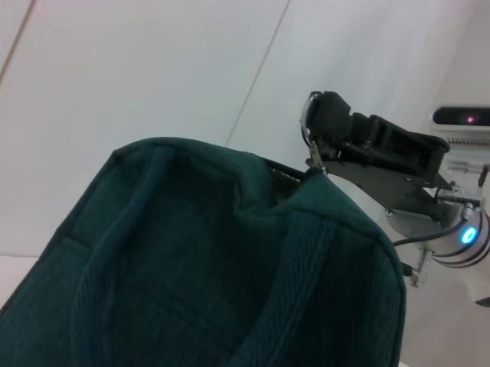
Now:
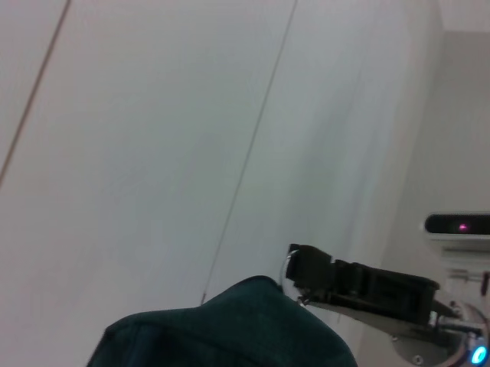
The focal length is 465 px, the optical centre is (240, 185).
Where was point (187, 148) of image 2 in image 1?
[202, 34]
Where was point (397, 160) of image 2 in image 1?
[417, 95]
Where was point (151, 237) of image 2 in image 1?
[159, 117]
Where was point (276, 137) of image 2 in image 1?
[294, 42]
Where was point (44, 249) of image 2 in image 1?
[57, 105]
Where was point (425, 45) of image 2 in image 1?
out of view
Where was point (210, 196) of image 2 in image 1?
[220, 89]
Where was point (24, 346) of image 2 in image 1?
[34, 192]
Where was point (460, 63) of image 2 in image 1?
out of view
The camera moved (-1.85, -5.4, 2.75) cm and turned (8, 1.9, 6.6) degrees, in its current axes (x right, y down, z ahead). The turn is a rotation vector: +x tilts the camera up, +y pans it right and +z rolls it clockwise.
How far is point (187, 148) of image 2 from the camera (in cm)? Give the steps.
In image 1: (202, 34)
Lens distortion: small
Without the rotation = (202, 34) rotated by (-8, -1.9, -6.6) degrees = (175, 109)
Shift in y = 109 - 148 = -39 px
Pixels from centre = 109 - 185 = -76 px
Depth = (focal length * move down - pixels from centre * move ahead) / shift = (465 * (-5.4) - (-76) * 2.75) / (-39) = (-2511 - (-209)) / (-39) = -2302 / (-39) = 59.0 cm
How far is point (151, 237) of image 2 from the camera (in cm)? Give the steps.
In image 1: (159, 117)
Lens distortion: small
Without the rotation = (159, 117) rotated by (-8, -1.9, -6.6) degrees = (140, 193)
Shift in y = 193 - 237 = -44 px
Pixels from centre = 193 - 185 = 8 px
Depth = (focal length * move down - pixels from centre * move ahead) / shift = (465 * (-5.4) - 8 * 2.75) / (-44) = (-2511 - 22) / (-44) = -2533 / (-44) = 57.6 cm
